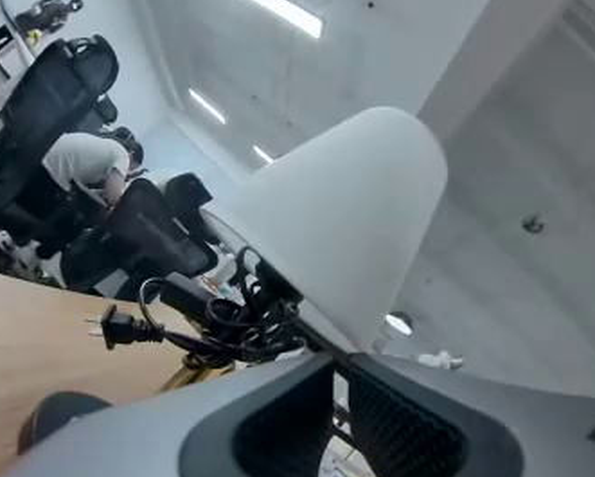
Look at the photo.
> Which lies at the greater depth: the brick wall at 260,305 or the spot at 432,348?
The camera can't see the brick wall from here.
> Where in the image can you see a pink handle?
I don't see a pink handle.
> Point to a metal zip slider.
I can't answer that: there isn't a metal zip slider in the photo.
